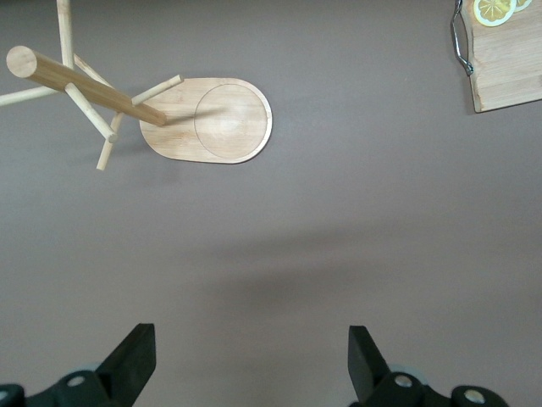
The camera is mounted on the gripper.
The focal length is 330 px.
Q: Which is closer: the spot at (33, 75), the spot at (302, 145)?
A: Of the spot at (33, 75) and the spot at (302, 145), the lower depth value goes to the spot at (33, 75).
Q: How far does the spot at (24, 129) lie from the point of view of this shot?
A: From the lens, the spot at (24, 129) is about 21.8in away.
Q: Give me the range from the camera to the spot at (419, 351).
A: The spot at (419, 351) lies at roughly 22.5in from the camera.
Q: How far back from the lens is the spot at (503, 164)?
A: Measured from the camera, the spot at (503, 164) is 20.9in away.
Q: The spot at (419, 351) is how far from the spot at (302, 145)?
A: The spot at (302, 145) and the spot at (419, 351) sit about 16.2in from each other.
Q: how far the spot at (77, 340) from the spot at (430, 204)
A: Between the spot at (77, 340) and the spot at (430, 204), the distance is 26.2in.
